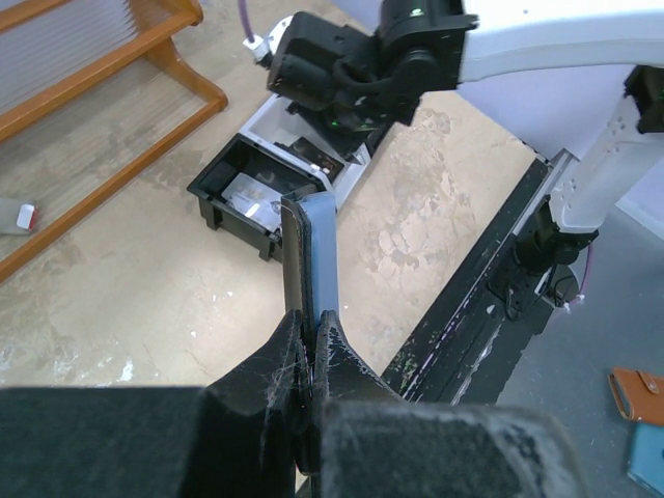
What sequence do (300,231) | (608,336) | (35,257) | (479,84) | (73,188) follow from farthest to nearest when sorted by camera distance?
1. (479,84)
2. (608,336)
3. (73,188)
4. (35,257)
5. (300,231)

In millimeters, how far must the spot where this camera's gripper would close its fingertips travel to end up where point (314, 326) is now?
19

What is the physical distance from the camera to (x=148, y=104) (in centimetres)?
66.3

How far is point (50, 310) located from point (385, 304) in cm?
44.3

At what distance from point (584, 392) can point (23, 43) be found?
933mm

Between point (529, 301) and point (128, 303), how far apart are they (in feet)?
1.958

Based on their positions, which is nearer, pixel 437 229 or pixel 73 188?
pixel 73 188

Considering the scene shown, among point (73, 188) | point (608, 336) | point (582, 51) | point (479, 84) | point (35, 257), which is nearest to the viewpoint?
point (582, 51)

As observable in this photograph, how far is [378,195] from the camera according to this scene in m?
0.684

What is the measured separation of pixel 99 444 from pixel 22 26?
694 mm

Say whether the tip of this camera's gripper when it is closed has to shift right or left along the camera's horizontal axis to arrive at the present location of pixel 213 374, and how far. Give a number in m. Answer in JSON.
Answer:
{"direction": "left", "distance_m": 0.149}

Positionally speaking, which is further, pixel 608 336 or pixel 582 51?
pixel 608 336

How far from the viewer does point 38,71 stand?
1.881 feet

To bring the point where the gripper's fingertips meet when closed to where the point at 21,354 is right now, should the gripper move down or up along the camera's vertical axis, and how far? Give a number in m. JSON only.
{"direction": "down", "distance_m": 0.096}

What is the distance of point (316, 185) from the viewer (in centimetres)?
58.1

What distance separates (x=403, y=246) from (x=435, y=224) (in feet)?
0.254

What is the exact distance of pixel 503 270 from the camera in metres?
0.664

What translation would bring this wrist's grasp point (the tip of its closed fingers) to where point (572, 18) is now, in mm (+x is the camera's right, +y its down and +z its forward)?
(180, -196, 144)

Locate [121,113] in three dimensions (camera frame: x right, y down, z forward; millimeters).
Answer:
(-347, -224, 645)

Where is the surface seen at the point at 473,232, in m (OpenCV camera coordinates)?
(0.235, -0.034, 0.696)

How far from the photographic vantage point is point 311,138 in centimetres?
68.5

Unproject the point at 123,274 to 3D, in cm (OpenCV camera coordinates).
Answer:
(-28.6, 2.9, 53.8)

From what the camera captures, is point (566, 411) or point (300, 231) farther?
point (566, 411)

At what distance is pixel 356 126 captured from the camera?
386mm

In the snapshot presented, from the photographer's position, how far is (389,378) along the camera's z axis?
56.5 centimetres

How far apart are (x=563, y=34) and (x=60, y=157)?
64.9 cm

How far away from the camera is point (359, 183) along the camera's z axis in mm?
687
